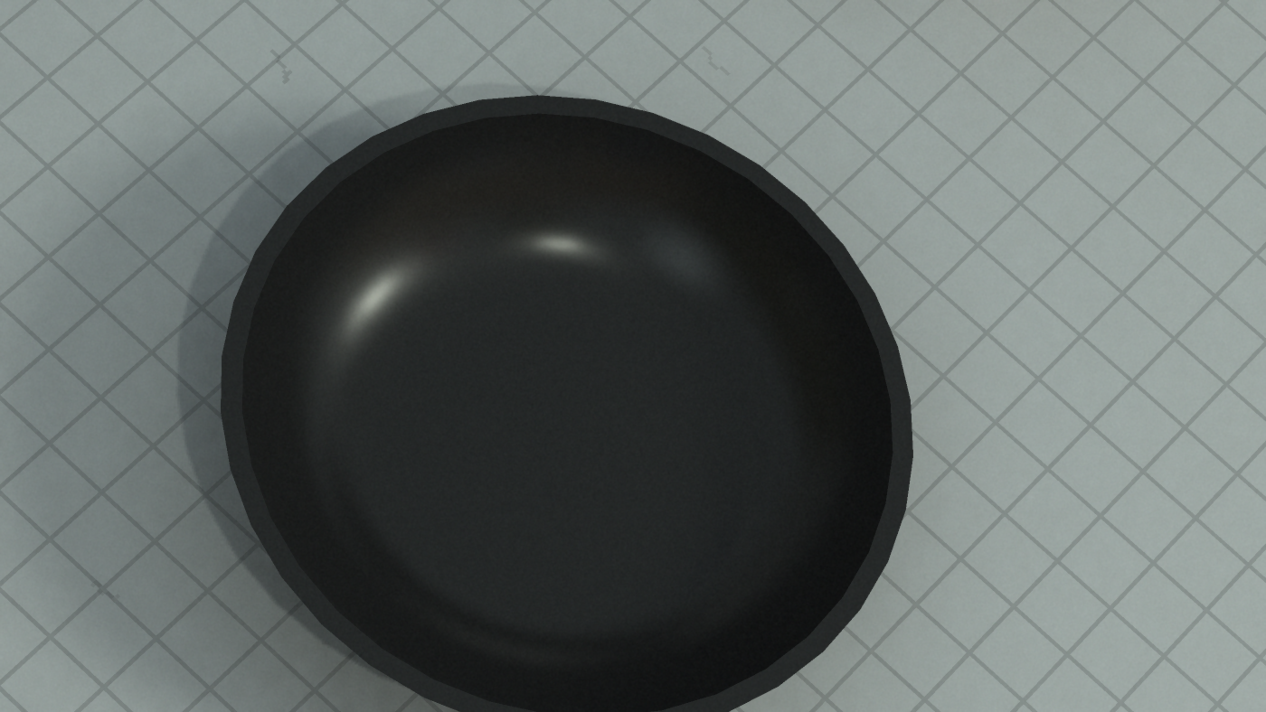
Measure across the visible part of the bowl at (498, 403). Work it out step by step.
Real span ~ 9.8 cm
Edges: (221, 403), (910, 403)
Span in pixels = 910 - 221 = 689 px
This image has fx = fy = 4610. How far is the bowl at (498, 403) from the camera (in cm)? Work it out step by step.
Distance from the camera = focal length * real span / span in pixels = 4610 * 9.8 / 689 = 65.6 cm
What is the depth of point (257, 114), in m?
0.68
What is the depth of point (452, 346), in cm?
66.5
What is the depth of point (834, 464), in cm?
66.0
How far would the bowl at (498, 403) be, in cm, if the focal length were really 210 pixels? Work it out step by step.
Distance from the camera = focal length * real span / span in pixels = 210 * 9.8 / 689 = 3.0 cm
